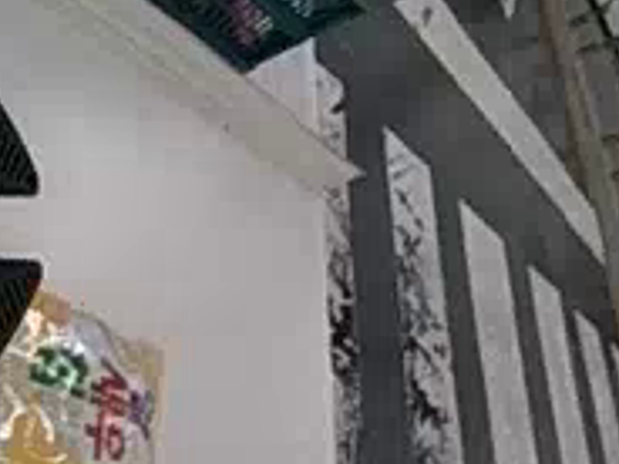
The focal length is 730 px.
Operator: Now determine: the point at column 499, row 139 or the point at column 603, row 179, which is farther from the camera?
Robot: the point at column 603, row 179
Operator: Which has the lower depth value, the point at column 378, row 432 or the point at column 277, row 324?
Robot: the point at column 277, row 324
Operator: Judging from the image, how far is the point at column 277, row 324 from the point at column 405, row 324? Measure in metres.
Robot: 2.08 meters
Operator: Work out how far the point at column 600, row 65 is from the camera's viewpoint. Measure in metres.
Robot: 8.39 meters
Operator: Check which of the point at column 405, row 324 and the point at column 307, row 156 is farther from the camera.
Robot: the point at column 405, row 324
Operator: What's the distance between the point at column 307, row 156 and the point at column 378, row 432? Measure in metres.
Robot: 1.73 meters
